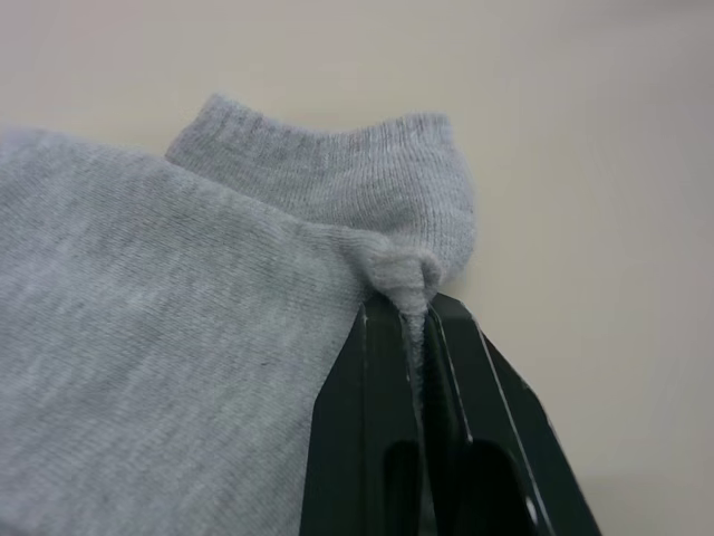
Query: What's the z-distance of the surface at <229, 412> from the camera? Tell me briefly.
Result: Relative to the camera, the surface at <229, 412> sits at a depth of 7.9 centimeters.
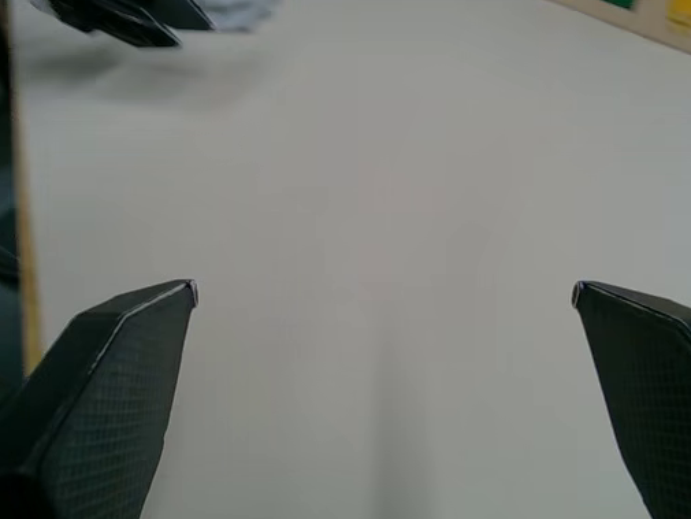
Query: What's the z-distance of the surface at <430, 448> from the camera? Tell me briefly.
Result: Relative to the camera, the surface at <430, 448> sits at a depth of 18.0 centimeters.
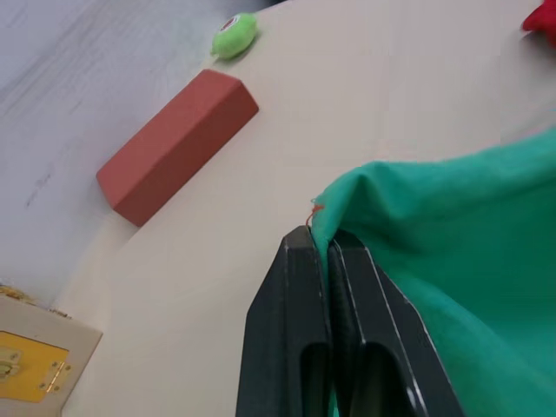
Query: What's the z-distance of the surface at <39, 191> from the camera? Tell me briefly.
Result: Relative to the camera, the surface at <39, 191> sits at a depth of 44.0 centimeters.
